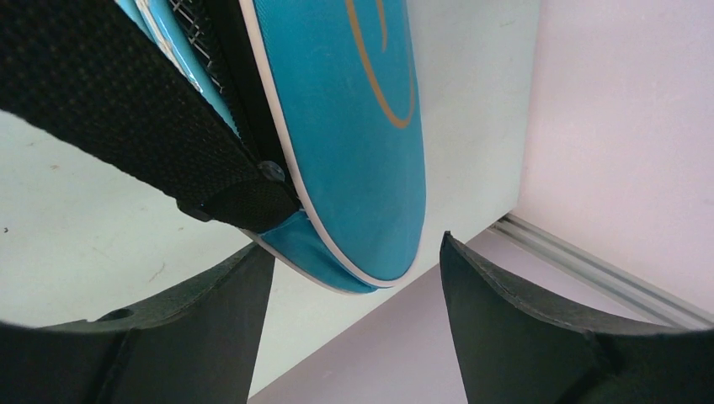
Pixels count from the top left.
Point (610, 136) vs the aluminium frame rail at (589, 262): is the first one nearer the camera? Yes.
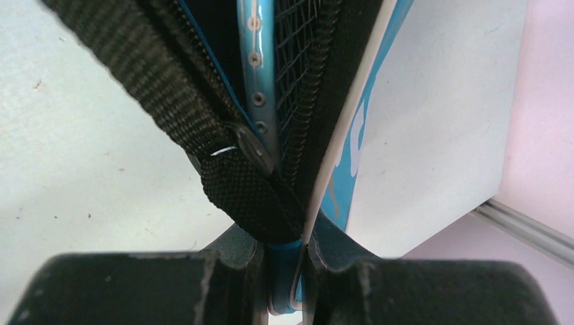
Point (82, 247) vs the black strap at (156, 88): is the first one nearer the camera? No.
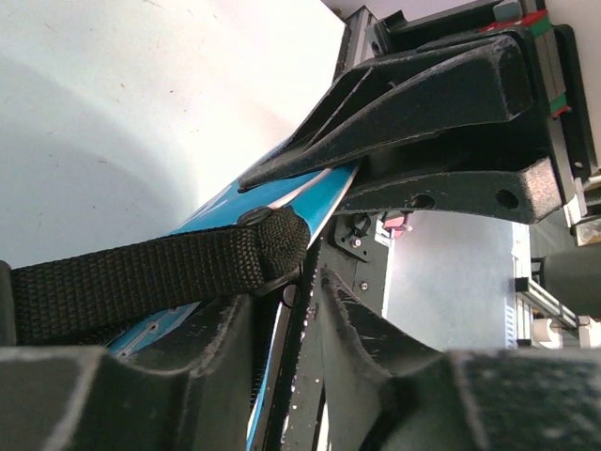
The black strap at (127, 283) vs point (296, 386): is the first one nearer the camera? Yes.
